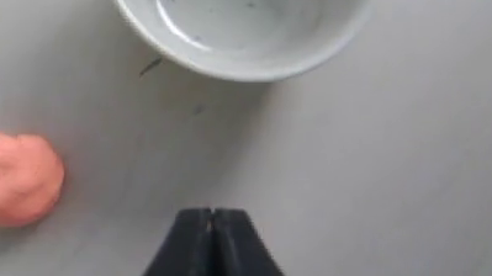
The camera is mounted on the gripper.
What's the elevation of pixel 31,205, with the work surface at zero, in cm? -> 1.7 centimeters.
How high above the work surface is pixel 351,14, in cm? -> 4.6 centimeters.
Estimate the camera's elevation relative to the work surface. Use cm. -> 28.8 centimeters.
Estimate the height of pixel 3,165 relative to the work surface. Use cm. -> 2.1 centimeters.
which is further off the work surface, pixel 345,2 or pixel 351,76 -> Pixel 345,2.
